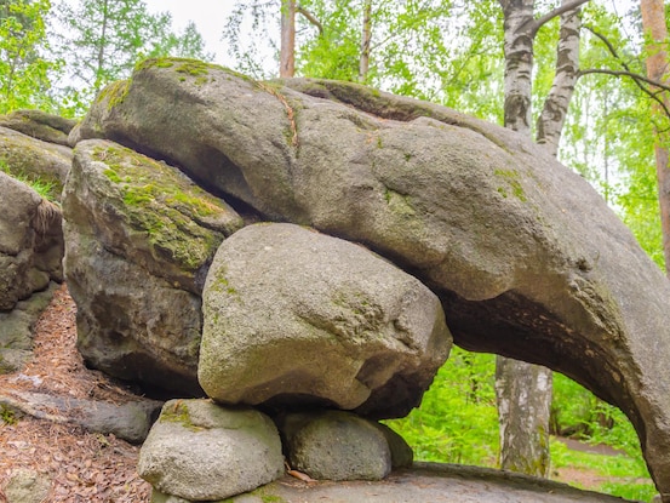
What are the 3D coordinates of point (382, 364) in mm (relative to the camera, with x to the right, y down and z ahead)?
(407, 968, 4355)

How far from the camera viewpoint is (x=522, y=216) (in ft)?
14.7

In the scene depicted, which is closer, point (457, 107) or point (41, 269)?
point (41, 269)

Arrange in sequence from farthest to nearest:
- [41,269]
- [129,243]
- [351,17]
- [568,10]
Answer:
[351,17] > [568,10] > [41,269] > [129,243]

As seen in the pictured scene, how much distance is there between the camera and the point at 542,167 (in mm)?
5682

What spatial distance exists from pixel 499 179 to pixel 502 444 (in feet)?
16.6

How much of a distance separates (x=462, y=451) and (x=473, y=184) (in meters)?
7.37

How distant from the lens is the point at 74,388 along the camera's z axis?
5740 mm

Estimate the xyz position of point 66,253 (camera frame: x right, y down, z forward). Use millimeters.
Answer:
(-3154, 28, 5984)

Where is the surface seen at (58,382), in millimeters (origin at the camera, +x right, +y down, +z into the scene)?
(-3122, 1479, 5769)

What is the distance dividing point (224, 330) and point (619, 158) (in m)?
31.1

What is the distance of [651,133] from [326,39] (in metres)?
8.67

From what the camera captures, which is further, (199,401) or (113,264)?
(113,264)

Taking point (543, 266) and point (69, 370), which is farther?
point (69, 370)

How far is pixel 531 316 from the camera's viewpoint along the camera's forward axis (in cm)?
529

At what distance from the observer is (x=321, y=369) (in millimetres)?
4083

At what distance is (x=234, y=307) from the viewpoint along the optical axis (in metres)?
3.86

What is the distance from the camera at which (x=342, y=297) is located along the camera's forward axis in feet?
12.8

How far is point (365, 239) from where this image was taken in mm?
4767

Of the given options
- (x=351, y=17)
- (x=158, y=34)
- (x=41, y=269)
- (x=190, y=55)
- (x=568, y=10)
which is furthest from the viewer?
(x=190, y=55)

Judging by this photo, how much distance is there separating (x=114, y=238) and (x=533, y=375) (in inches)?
253

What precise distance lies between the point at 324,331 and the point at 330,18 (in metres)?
12.6

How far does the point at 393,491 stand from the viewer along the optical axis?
4.16 m
